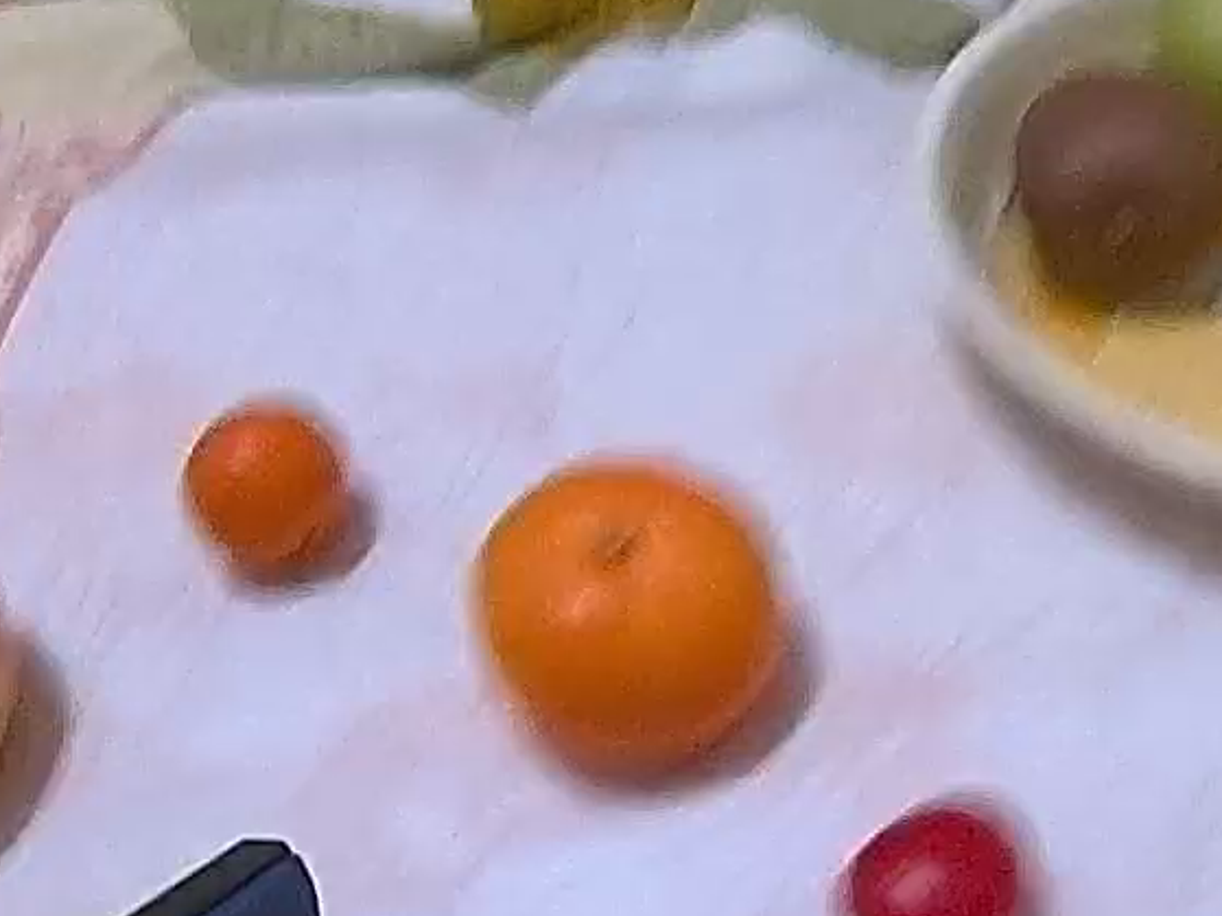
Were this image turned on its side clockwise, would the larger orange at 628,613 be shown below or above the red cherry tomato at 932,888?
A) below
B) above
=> B)
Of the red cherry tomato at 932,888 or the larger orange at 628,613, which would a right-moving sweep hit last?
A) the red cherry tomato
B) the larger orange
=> A)
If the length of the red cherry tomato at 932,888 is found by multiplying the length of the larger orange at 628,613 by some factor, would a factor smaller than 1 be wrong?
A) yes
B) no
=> B)
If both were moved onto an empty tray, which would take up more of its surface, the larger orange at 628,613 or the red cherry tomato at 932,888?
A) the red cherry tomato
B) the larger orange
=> B)
